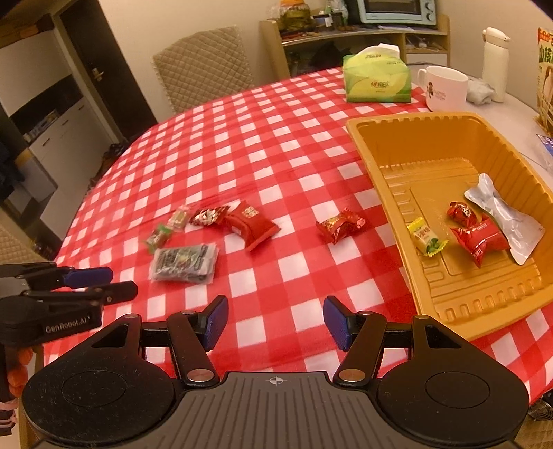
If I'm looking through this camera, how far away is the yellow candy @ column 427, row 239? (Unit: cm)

22.4 cm

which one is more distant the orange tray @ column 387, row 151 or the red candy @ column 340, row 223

The orange tray

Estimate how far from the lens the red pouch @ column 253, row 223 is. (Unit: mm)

283 mm

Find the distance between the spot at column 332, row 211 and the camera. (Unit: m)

0.293 m

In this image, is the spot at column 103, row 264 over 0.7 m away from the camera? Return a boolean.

False

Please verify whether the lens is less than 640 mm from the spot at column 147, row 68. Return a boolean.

False

